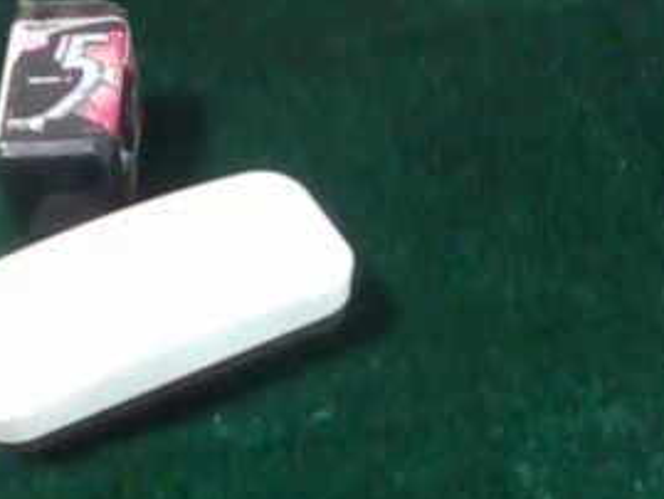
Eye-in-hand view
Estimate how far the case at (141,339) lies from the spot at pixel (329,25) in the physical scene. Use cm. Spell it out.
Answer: twenty centimetres
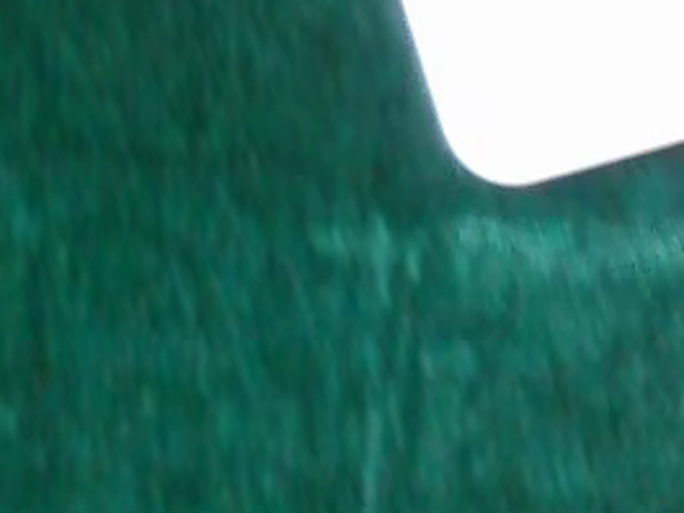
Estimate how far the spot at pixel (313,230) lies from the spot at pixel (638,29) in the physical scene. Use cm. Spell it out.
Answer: nine centimetres
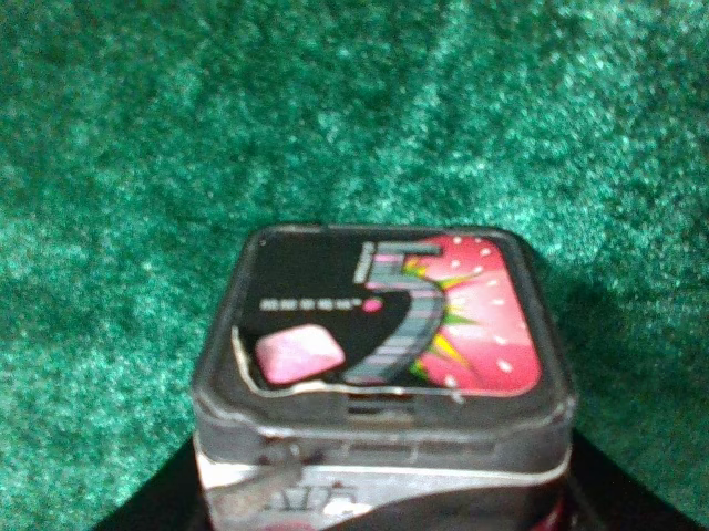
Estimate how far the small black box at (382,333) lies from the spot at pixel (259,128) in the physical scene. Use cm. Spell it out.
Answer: four centimetres
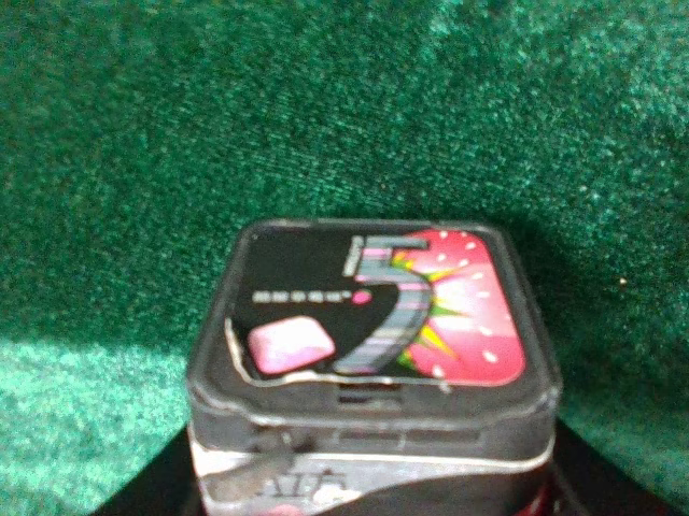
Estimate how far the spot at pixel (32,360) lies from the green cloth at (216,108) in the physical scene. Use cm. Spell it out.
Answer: nine centimetres
